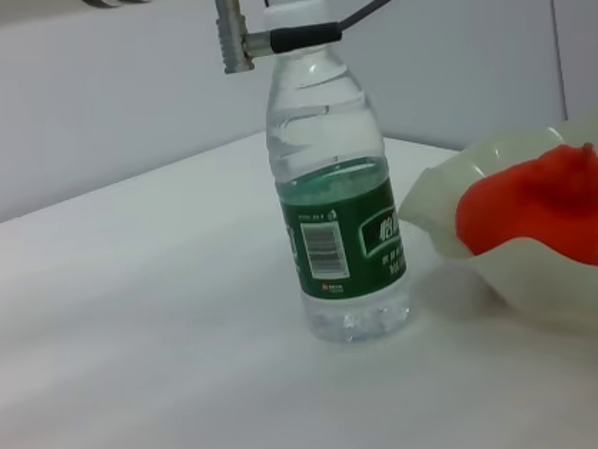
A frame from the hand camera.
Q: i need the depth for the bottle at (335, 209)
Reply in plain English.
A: About 42.7 cm from the camera.
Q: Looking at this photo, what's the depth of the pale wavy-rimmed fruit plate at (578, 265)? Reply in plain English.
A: Somewhere near 37.2 cm.
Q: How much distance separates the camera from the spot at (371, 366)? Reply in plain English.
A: Looks like 43.5 cm.
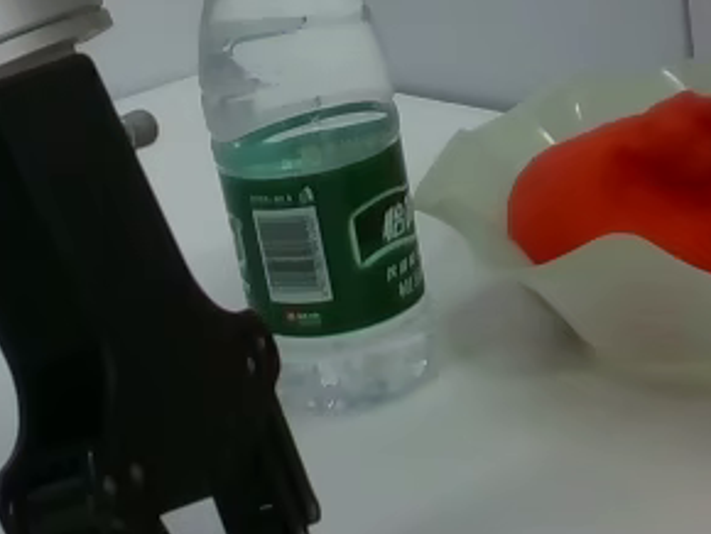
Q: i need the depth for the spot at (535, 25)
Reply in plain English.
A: About 72.0 cm from the camera.
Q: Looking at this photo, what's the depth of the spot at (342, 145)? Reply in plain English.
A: Somewhere near 44.2 cm.
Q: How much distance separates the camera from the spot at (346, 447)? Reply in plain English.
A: Looks like 45.5 cm.
